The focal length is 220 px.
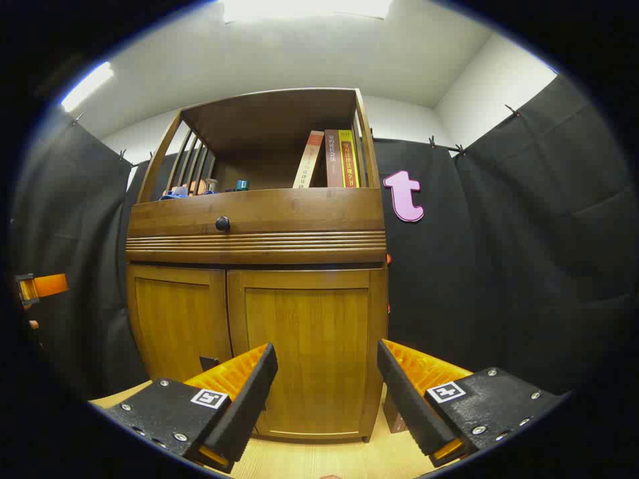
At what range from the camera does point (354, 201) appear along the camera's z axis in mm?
384

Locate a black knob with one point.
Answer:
[222, 223]

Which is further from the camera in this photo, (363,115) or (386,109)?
(386,109)

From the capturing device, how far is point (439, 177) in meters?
0.99

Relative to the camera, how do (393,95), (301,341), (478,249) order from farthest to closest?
(393,95) > (478,249) > (301,341)

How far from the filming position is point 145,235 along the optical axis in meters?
0.36

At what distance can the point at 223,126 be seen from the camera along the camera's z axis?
656mm

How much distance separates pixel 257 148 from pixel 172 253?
68.1 centimetres

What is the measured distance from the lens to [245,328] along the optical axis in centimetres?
33.5

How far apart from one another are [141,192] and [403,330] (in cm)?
115.3

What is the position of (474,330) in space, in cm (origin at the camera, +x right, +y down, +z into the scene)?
(79.6, 52.2, 77.9)

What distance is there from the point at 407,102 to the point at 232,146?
2.36m

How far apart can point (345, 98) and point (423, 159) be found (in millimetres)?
681

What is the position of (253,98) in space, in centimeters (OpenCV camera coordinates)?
(-21.9, -53.9, 54.1)

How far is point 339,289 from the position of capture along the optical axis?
1.140 feet

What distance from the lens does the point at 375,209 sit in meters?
0.38

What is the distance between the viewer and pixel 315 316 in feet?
1.12
